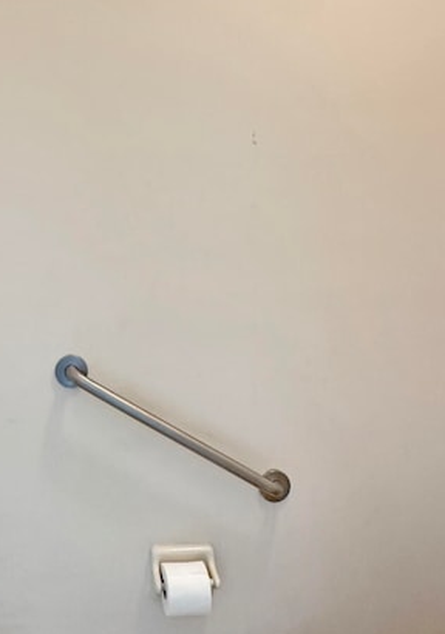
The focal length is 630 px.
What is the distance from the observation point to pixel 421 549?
5.57 ft

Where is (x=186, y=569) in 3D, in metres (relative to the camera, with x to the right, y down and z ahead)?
(-0.09, 0.55, 1.48)

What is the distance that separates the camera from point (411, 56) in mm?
1537

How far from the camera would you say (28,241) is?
137cm

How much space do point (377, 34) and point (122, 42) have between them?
2.01 ft

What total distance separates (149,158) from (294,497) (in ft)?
2.88

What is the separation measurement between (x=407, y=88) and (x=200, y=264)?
2.15ft

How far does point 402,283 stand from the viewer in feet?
5.26

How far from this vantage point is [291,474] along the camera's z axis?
5.23 feet

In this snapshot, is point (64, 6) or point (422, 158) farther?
point (422, 158)

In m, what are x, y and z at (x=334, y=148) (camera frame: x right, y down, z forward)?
(0.26, -0.41, 1.52)

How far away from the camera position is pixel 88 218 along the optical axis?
140 cm

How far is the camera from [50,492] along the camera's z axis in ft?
4.78

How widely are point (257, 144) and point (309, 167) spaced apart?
138mm

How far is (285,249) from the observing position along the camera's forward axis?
1.52 meters

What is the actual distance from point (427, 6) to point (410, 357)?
0.85 metres

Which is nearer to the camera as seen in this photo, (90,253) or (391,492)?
(90,253)

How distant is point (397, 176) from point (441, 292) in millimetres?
301

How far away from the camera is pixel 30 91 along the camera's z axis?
1.32 meters

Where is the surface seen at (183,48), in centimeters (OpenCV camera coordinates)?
(-9, -62, 140)

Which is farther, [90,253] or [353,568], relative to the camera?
[353,568]
